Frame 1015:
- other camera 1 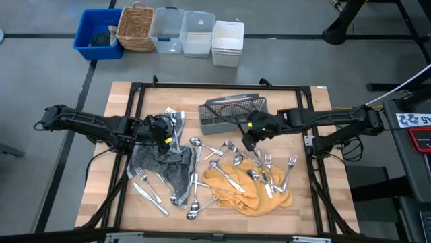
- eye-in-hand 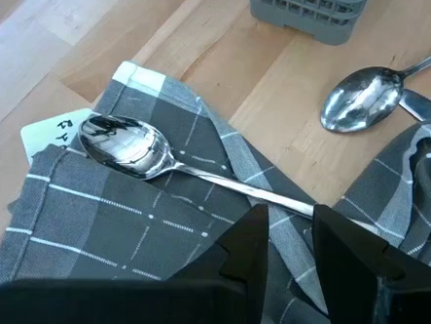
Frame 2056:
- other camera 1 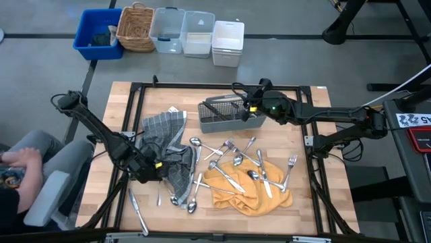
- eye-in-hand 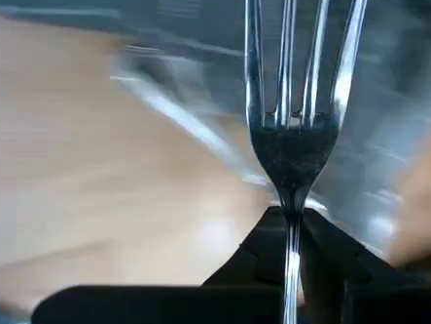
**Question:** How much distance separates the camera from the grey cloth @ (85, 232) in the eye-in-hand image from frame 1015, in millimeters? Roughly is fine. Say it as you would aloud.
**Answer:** One hundred eighty-eight millimetres

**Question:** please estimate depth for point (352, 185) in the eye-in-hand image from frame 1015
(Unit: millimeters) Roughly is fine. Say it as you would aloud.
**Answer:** One hundred ninety-eight millimetres

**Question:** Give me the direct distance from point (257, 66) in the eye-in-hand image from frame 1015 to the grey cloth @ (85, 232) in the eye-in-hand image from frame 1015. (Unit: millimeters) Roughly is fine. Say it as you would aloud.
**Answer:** One hundred sixty-four millimetres

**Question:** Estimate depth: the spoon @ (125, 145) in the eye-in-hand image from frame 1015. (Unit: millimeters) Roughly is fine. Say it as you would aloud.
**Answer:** Two hundred nine millimetres

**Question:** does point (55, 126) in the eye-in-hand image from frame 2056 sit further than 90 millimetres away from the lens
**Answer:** Yes

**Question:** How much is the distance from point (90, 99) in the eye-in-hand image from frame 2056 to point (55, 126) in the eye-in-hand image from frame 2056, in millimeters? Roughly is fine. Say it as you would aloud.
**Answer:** Twenty millimetres

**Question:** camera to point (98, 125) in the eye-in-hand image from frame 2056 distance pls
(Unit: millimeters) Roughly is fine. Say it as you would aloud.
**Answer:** One hundred fifty-four millimetres

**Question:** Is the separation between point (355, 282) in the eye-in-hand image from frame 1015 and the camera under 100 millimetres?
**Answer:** Yes

